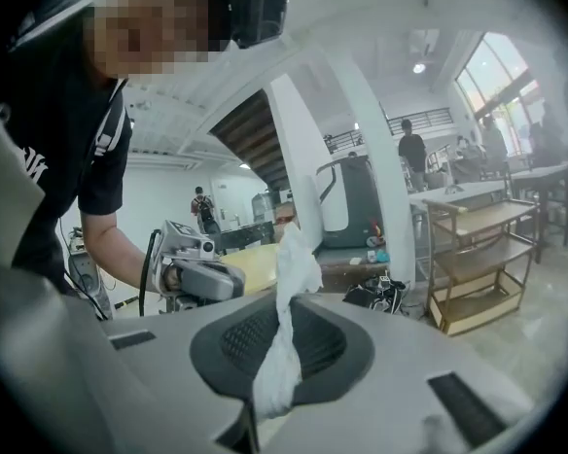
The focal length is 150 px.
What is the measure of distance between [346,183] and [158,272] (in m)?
1.689

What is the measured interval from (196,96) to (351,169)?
2360 mm

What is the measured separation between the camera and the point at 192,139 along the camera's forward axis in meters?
2.173

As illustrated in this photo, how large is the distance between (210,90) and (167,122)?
94.9 cm

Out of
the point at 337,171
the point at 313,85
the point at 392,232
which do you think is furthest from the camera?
the point at 313,85

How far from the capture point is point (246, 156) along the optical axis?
2.880 m

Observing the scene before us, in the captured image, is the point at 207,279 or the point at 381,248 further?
the point at 381,248

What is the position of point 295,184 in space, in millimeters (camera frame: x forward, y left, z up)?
(1578, -123, 469)

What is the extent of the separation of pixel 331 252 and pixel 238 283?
1.678 m

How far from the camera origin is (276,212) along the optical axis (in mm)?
2291

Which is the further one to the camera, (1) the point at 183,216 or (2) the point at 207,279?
(1) the point at 183,216

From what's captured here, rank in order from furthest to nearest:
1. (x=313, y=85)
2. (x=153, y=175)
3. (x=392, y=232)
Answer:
(x=313, y=85)
(x=153, y=175)
(x=392, y=232)

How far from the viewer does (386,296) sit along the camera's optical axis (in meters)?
0.835

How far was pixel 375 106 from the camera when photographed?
0.856 meters

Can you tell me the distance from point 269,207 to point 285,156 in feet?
4.271

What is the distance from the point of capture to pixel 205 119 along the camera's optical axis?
5.920 feet

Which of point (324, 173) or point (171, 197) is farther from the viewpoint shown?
point (171, 197)

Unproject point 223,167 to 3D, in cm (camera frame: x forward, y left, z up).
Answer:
(408.2, 183.9, 178.2)

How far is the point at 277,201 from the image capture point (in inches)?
113.04

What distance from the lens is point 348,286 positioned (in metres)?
1.274

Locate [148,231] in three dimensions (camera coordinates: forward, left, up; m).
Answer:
(2.274, 2.628, -0.120)

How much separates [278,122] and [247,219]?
11.759ft

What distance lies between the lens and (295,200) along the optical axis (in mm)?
1611
